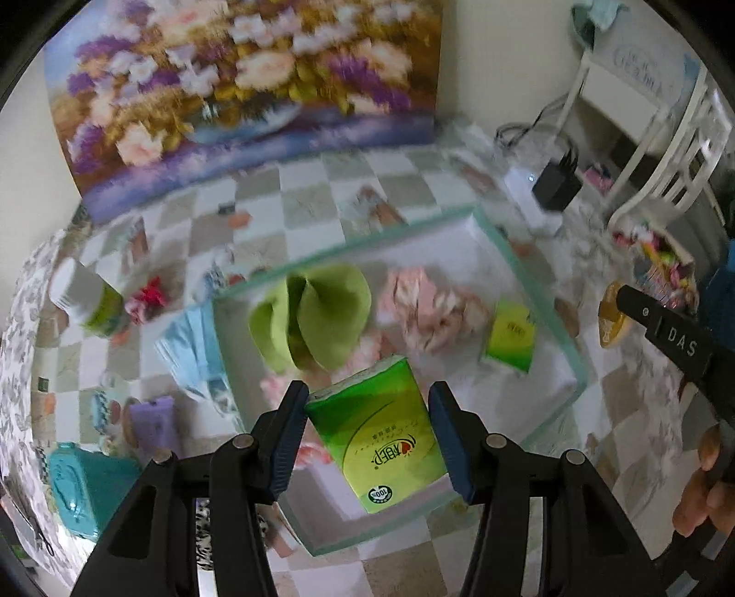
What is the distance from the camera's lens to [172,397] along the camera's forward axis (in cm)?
19.8

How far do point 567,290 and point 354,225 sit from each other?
275mm

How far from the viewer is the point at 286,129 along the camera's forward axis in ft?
1.04

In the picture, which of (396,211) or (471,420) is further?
(396,211)

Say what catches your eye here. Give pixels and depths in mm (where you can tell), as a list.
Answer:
- smaller green tissue pack [510, 335]: 230 mm
- floral painting [248, 92]: 257 mm
- crumpled pink cloth [432, 308]: 227 mm
- folded green cloth [317, 312]: 225 mm
- blue cloth [189, 340]: 219 mm
- shallow glass tray [538, 294]

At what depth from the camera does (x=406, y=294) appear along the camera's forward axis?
0.807 feet

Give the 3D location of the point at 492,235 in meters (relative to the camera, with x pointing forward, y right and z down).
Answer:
(0.282, 0.140, -0.089)

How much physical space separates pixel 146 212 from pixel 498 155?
58.2 cm

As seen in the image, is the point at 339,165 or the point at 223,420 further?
the point at 339,165

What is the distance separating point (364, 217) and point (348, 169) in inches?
3.78

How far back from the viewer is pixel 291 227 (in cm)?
29.7

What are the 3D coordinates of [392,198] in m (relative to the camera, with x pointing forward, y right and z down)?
(0.322, 0.032, -0.143)

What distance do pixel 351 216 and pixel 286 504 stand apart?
0.29 meters

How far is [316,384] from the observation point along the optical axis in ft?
0.63

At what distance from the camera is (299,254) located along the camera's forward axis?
0.28m

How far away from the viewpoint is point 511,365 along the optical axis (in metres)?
0.22

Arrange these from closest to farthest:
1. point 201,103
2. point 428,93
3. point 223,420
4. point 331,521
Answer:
point 331,521 → point 223,420 → point 201,103 → point 428,93

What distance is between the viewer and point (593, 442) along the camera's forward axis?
213 millimetres
